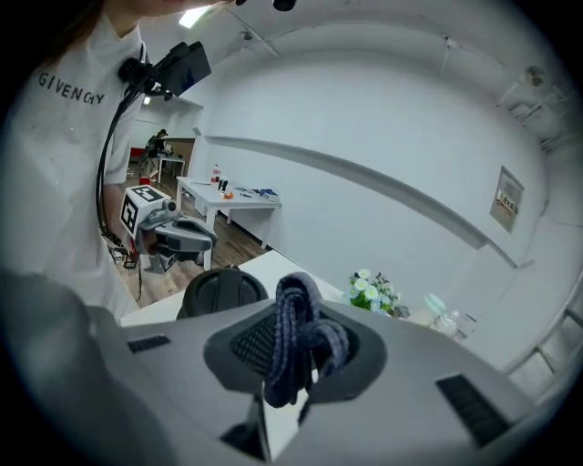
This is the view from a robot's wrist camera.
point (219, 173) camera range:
168 cm.
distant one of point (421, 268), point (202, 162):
Point (202, 162).
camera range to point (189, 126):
287 cm.
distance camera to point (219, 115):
211 cm.
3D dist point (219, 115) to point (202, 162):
115 cm.
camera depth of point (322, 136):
129 cm.
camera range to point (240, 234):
221 cm.
